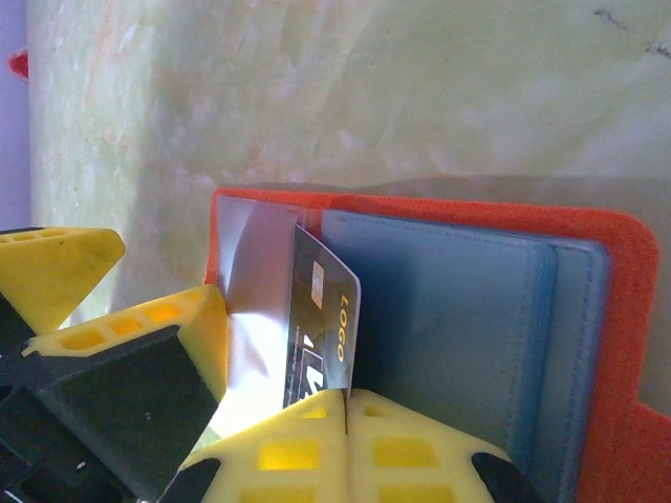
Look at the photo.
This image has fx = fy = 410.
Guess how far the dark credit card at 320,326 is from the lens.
~112 mm
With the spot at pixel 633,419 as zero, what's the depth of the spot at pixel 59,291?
~134 mm
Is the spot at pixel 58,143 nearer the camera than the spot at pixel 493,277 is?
No
